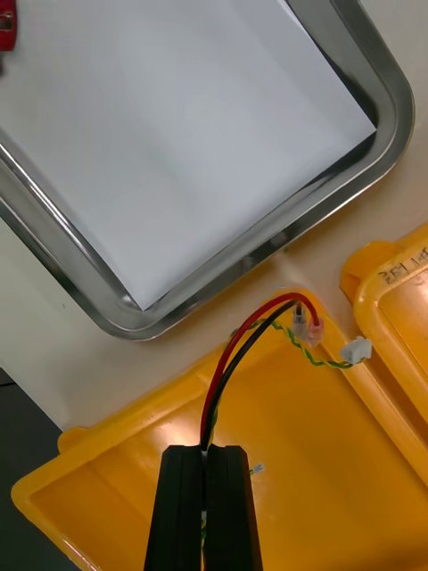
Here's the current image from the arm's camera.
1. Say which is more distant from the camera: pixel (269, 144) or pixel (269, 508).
Of the two, pixel (269, 144) and pixel (269, 508), the farther is pixel (269, 508).
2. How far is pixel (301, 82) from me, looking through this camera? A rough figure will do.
The camera is separated from pixel (301, 82) by 23 centimetres.
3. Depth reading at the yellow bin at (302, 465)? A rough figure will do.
Relative to the camera, the yellow bin at (302, 465) sits at a depth of 32 centimetres.
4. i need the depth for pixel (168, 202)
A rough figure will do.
Measured from the camera, pixel (168, 202) is 26 centimetres away.
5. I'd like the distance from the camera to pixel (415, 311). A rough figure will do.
The depth of pixel (415, 311) is 27 centimetres.
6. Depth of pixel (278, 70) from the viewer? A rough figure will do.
Pixel (278, 70) sits 23 centimetres from the camera.
